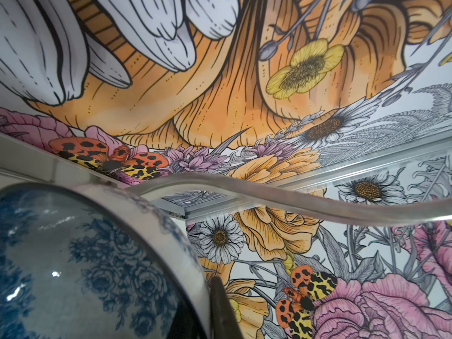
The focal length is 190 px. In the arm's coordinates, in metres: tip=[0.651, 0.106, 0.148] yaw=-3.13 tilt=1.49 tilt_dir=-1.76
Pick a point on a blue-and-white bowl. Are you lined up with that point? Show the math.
Blue-and-white bowl: pixel (88, 268)
Spot straight below the gripper: (70, 313)
Offset right in the image: about -0.010 m (as if seen from straight overhead; perspective puts the point's pixel right of the landing spot)
Offset up in the image: about 0.018 m
Image right, in the arm's axes = (cos(yaw), sin(yaw)) = (cos(-3.13), sin(-3.13)) = (-1.000, -0.012)
Image up, in the arm's axes = (-sin(yaw), cos(yaw)) = (0.012, -1.000)
Move = offset right * image right + offset up * image up = -0.010 * (-1.000, -0.012) + 0.018 * (0.012, -1.000) = (0.010, -0.018) m
Target = tip + move = (0.651, 0.106) + (0.010, -0.018) = (0.661, 0.088) m
Length of the move = sqrt(0.010^2 + (-0.018)^2) = 0.021 m
Lined up (within 0.02 m)? 0.021 >= 0.02, so no
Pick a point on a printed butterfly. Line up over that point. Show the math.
Printed butterfly: pixel (85, 150)
Spot straight below the gripper: (70, 313)
Offset right in the image: about -0.032 m (as if seen from straight overhead; perspective puts the point's pixel right of the landing spot)
Offset up in the image: about 0.147 m
Image right, in the arm's axes = (cos(yaw), sin(yaw)) = (cos(-3.13), sin(-3.13)) = (-1.000, -0.012)
Image up, in the arm's axes = (-sin(yaw), cos(yaw)) = (0.012, -1.000)
Move = offset right * image right + offset up * image up = -0.032 * (-1.000, -0.012) + 0.147 * (0.012, -1.000) = (0.034, -0.147) m
Target = tip + move = (0.651, 0.106) + (0.034, -0.147) = (0.685, -0.041) m
Length of the move = sqrt(0.034^2 + (-0.147)^2) = 0.151 m
Lined up already (within 0.02 m)? 0.151 >= 0.02, so no
